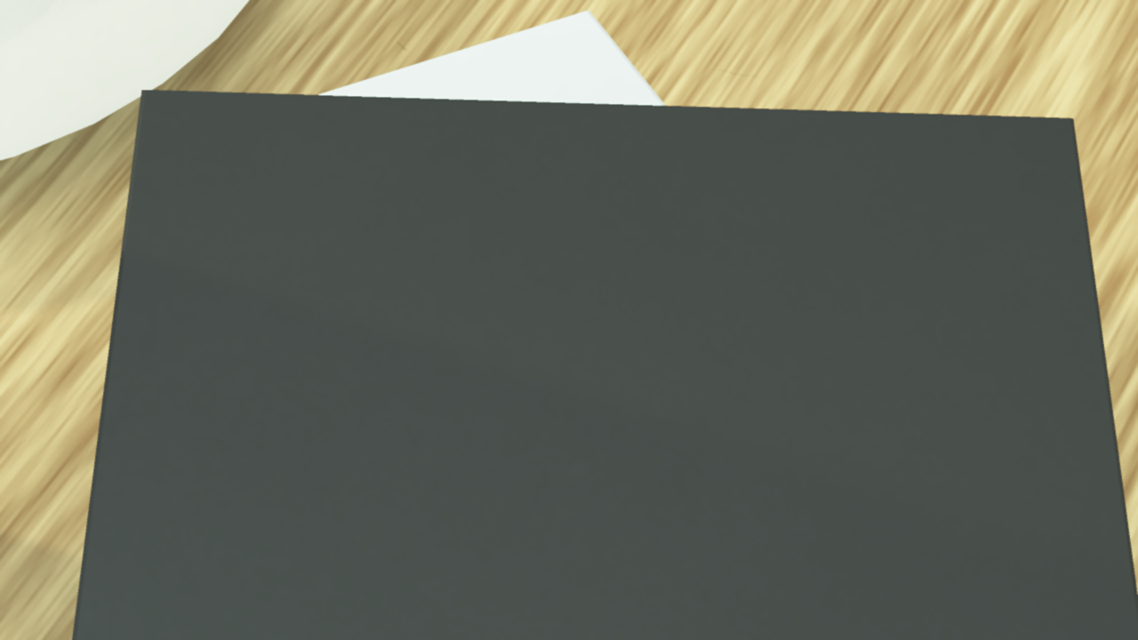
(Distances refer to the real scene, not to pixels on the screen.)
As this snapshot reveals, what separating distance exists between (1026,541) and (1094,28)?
254 millimetres

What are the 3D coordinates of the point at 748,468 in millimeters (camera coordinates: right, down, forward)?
(30, 25, 639)

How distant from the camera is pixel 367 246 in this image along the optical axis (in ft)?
2.211

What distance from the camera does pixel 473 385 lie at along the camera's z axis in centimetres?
65.1

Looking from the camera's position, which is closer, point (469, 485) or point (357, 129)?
point (469, 485)

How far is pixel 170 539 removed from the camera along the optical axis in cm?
62.3

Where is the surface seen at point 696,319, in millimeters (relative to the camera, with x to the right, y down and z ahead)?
(22, 0, 664)

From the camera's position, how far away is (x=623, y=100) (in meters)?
0.758

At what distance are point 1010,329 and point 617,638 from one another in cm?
10.0

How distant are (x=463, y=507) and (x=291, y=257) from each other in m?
0.066

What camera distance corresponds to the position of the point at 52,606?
726mm

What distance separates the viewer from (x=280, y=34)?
2.778 ft

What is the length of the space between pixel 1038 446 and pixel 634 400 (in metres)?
0.068

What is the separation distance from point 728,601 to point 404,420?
0.066 metres

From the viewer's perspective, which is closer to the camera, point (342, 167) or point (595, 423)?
point (595, 423)

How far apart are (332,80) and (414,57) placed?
1.9 centimetres

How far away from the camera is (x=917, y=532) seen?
63.0cm

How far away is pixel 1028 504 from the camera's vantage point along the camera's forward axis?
636mm

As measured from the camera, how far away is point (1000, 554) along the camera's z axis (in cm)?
62.8

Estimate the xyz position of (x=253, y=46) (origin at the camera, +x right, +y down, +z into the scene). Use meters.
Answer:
(-0.069, -0.060, 0.843)

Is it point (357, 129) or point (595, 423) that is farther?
point (357, 129)
